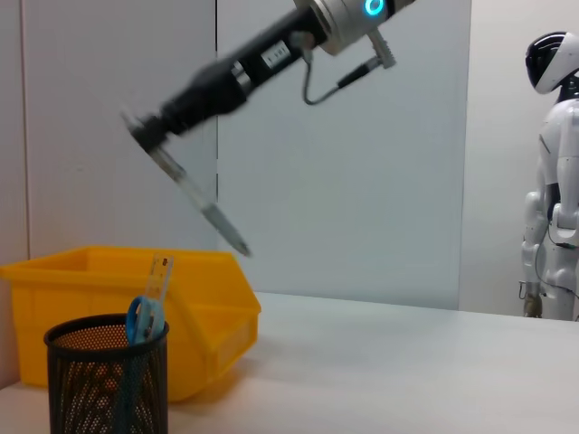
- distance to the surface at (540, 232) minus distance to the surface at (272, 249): 1238 millimetres
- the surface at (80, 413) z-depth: 354 millimetres
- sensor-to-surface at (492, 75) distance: 2428 millimetres
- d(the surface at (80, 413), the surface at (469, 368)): 412 millimetres
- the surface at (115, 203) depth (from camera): 694 millimetres
